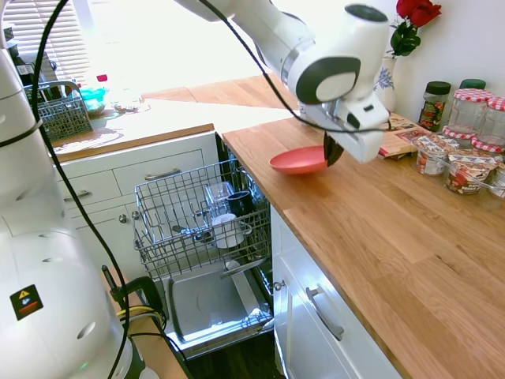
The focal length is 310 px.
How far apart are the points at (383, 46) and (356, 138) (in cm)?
16.6
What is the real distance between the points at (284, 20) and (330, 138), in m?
0.27
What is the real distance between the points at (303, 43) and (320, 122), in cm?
22.7
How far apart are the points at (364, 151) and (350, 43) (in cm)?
19.9
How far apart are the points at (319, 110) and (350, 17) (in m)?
0.22
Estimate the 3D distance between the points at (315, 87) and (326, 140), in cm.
23.8
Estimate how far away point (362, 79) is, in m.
0.51
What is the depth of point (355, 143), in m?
0.59
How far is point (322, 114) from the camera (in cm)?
64.8
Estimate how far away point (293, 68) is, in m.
0.47
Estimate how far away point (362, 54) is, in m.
0.47
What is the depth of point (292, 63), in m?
0.47
